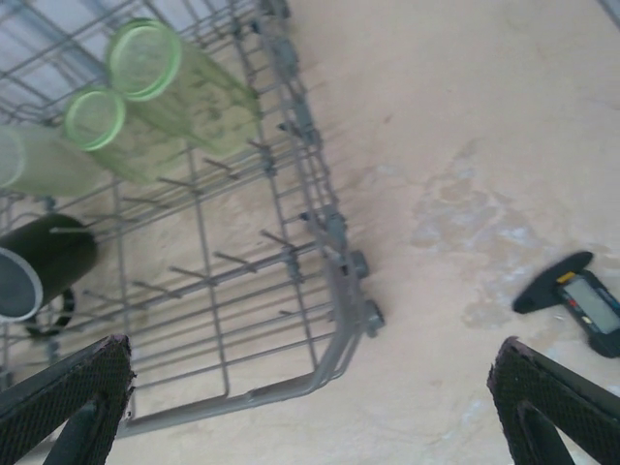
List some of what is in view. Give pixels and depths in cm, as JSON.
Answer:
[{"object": "black digital gauge", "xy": [581, 300], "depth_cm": 28.8}]

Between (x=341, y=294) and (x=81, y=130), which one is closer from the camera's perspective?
(x=341, y=294)

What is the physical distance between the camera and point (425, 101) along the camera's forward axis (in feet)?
1.278

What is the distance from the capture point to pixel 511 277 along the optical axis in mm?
321

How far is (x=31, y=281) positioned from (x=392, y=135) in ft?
1.245

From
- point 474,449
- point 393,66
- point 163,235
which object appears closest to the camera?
point 474,449

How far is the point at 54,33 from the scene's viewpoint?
1.693 feet

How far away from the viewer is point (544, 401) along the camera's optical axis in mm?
74

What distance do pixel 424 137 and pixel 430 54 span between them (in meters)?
0.096

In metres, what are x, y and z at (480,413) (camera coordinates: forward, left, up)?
(0.303, -0.139, -0.147)

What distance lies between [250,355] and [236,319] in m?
0.039

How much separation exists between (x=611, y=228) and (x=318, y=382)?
0.276 meters

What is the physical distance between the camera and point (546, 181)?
0.331 metres

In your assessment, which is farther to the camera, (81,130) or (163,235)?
(163,235)

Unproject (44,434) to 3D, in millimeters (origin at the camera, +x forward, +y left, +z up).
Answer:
(67, 46, -36)

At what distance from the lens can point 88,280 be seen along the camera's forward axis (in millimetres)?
479

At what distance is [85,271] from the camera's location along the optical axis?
43.0 cm

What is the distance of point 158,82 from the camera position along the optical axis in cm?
27.9
